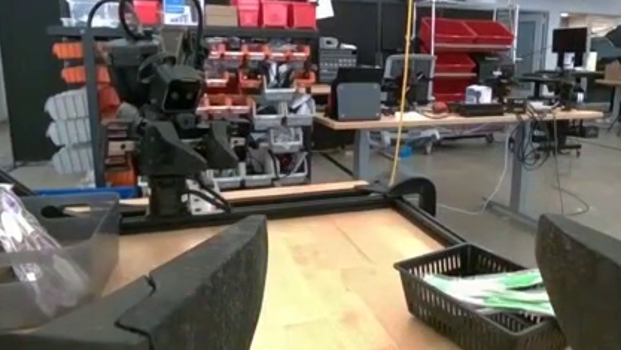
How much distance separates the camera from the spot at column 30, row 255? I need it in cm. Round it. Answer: 48 cm
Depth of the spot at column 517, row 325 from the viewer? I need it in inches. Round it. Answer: 16 in
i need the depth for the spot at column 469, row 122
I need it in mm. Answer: 2548 mm
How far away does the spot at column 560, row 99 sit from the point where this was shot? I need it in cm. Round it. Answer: 288 cm
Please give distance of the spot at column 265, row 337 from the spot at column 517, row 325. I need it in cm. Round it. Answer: 23 cm
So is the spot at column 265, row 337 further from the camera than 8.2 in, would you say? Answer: Yes
